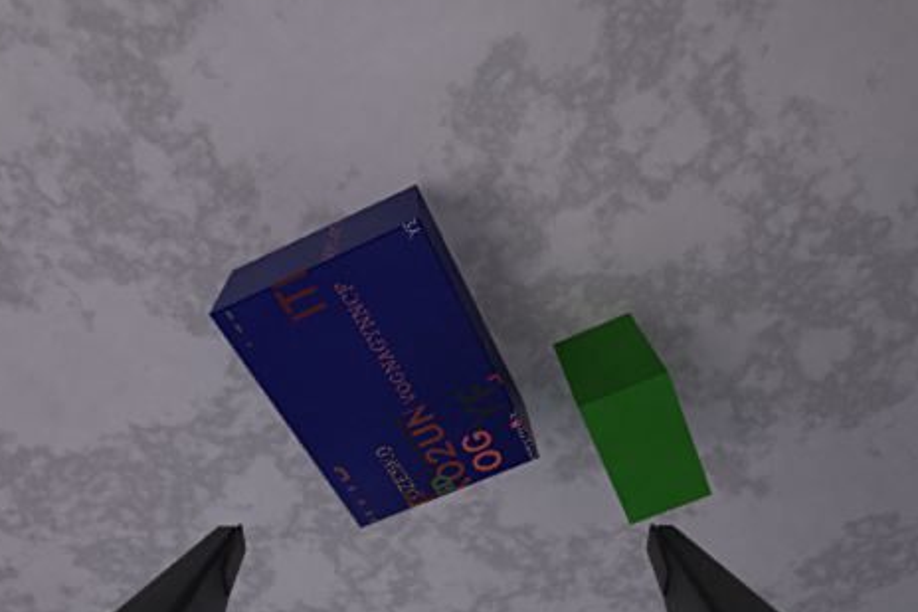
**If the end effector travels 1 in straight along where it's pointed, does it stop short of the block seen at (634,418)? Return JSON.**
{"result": true}

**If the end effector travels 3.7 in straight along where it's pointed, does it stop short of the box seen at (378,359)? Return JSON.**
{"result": false}

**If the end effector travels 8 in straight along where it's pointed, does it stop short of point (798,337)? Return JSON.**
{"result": false}

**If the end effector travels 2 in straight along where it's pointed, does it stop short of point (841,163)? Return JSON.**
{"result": true}

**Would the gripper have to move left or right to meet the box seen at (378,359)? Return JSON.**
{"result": "left"}

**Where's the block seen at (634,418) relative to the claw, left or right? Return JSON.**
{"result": "right"}

